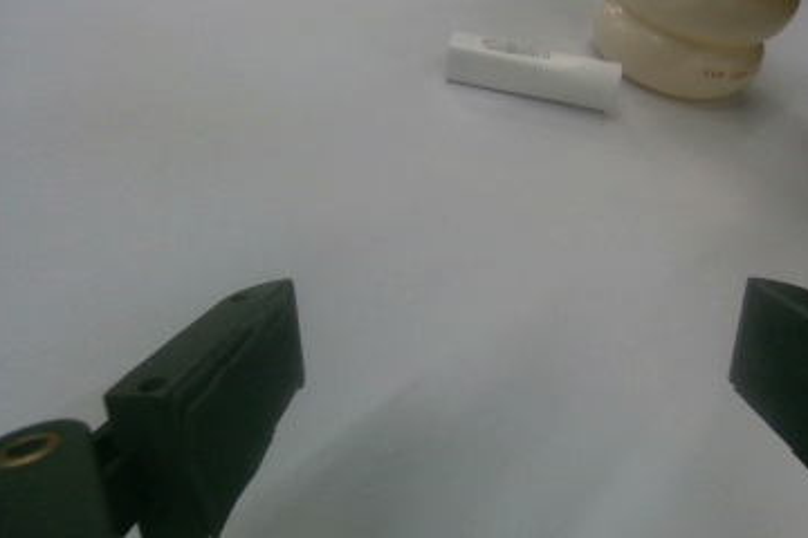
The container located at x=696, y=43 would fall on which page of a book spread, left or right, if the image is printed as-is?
Right
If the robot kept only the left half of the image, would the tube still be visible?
No
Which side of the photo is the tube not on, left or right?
Left
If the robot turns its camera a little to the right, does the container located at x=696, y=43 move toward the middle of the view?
Yes
